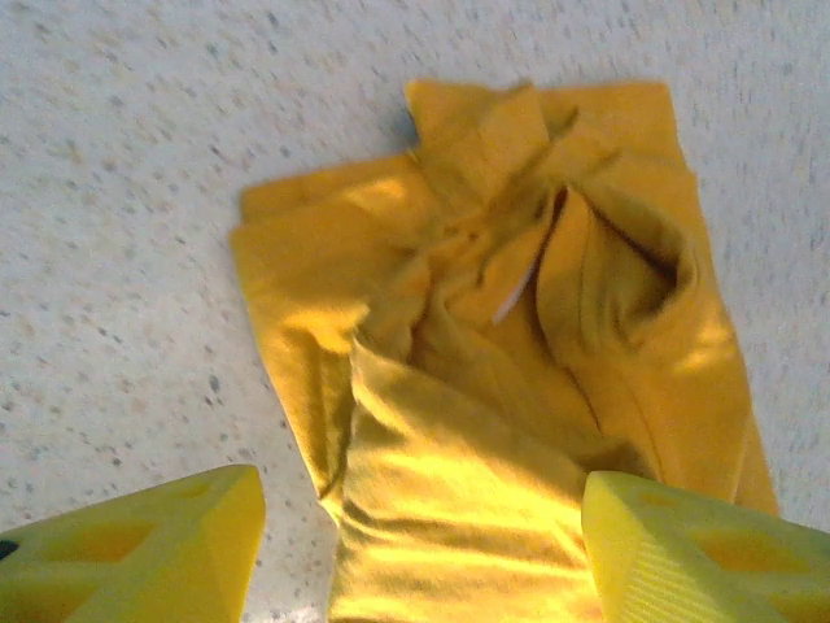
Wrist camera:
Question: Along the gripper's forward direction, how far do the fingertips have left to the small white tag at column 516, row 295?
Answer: 99 mm.

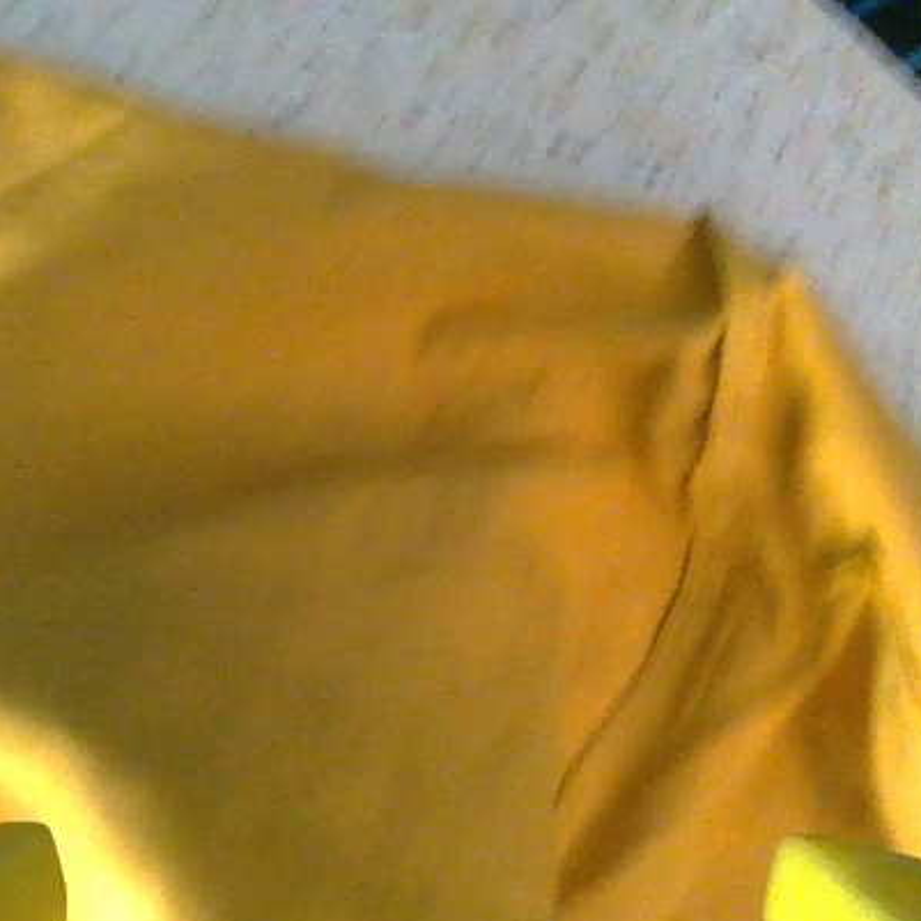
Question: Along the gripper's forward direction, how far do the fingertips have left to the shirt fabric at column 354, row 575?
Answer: 68 mm.

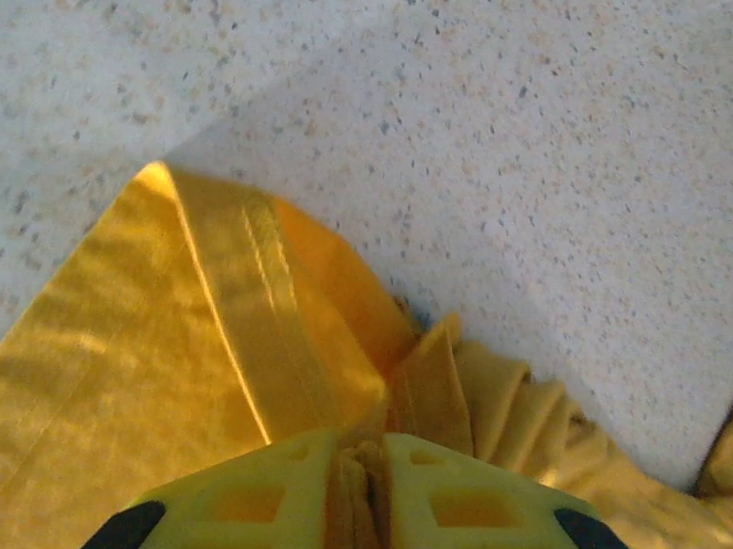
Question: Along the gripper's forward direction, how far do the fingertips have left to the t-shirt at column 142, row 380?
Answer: 40 mm.

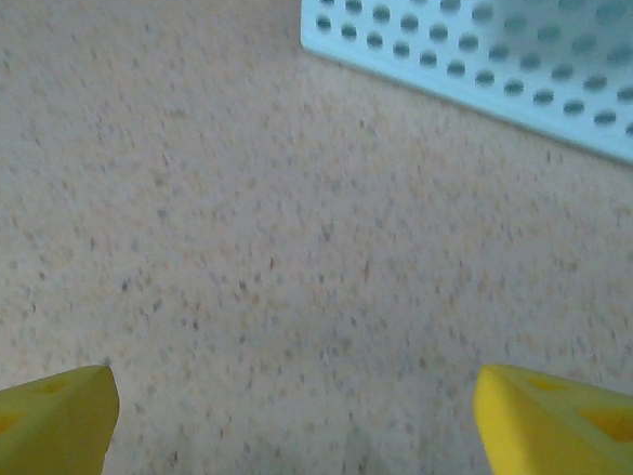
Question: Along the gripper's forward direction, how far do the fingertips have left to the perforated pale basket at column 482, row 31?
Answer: 146 mm.

